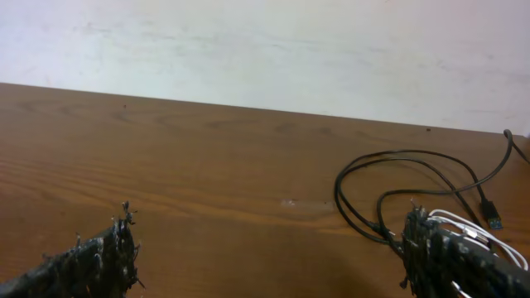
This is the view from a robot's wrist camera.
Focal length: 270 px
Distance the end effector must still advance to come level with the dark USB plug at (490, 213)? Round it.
The gripper's remaining advance to be level with the dark USB plug at (490, 213) is 8 in.
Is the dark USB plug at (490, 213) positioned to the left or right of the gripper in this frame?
To grasp the dark USB plug at (490, 213), the jaws have to slide right.
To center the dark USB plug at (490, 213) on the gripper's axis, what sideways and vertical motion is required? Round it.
The in-plane displacement from the gripper axis to the dark USB plug at (490, 213) amounts to 12 in to the right and 6 in down.
